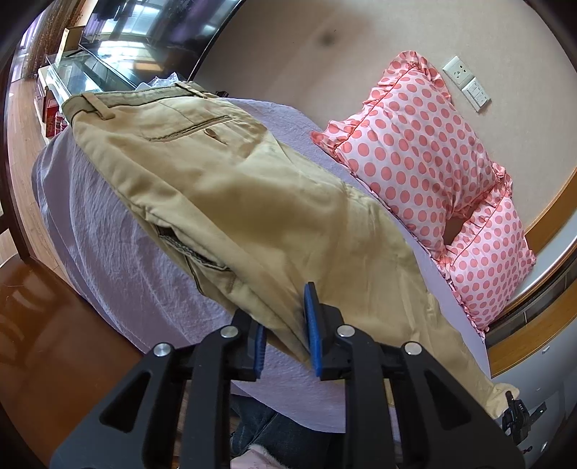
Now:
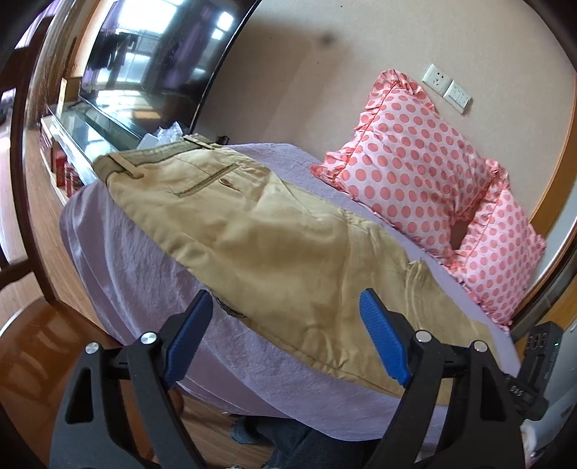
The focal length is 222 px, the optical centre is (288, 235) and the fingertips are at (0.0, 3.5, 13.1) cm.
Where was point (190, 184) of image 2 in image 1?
[168, 130]
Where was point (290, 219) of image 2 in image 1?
[284, 179]
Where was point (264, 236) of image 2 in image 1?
[250, 194]
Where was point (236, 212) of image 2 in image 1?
[218, 163]
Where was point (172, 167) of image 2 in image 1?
[152, 111]
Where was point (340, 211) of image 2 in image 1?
[339, 181]
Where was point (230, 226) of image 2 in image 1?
[208, 176]
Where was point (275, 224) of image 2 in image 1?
[265, 182]
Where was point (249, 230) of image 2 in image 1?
[231, 184]
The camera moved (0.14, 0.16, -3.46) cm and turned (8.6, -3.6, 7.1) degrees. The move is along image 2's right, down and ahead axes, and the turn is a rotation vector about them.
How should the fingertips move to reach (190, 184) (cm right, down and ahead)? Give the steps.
Same point in image 1: (168, 130)
Lens distortion: too large to triangulate
Depth by eye ~ 18.2 cm
Right of the camera ~ -8.8 cm
Down from the camera ~ -4.6 cm
From the fingertips = (right, down, depth) - fingertips = (-8.8, -4.6, 18.2) - (0.0, 3.5, 13.1) = (-8.8, -8.1, 5.1) cm
Would the fingertips close on that exact spot? no
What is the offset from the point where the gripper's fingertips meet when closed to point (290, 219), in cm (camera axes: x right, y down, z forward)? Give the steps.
Same point in image 1: (284, 179)
Lens distortion: small
Corrected for the turn = (284, 179) rotated by (-8.6, 3.6, -7.1) degrees = (293, 213)
Disparity in y = 213 - 219 = -6 px, too small to triangulate
Depth by eye ~ 20.6 cm
Right of the camera = (x - centre x) * depth / focal length = (290 - 288) * 20.6 / 222 = 0.2 cm
Down from the camera = (y - centre y) * depth / focal length = (219 - 235) * 20.6 / 222 = -1.5 cm
From the fingertips = (right, down, depth) - fingertips = (0.2, -1.5, 20.6) - (0.0, 3.5, 13.1) = (0.2, -5.0, 7.5) cm
Would the fingertips close on that exact spot? no
